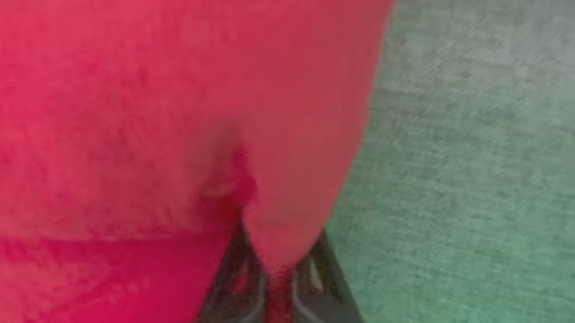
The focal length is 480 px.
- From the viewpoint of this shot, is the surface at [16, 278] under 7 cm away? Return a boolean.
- False
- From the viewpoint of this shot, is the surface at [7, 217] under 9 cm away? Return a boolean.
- False
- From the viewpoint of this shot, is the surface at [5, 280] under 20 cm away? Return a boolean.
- True
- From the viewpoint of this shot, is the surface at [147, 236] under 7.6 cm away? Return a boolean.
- False
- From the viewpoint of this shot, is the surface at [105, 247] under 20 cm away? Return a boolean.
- True
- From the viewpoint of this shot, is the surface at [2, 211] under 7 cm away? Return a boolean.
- False
